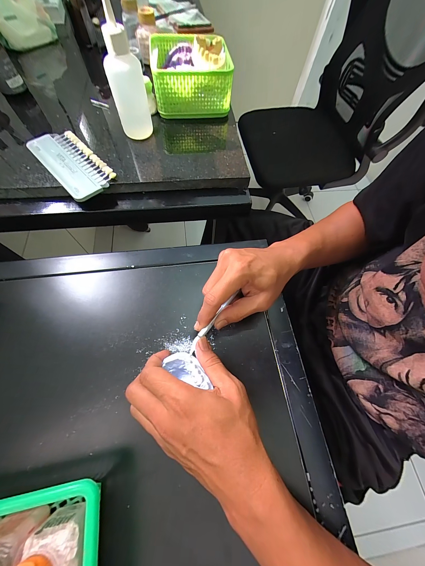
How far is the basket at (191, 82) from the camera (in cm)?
36.6
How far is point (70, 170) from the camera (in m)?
0.30
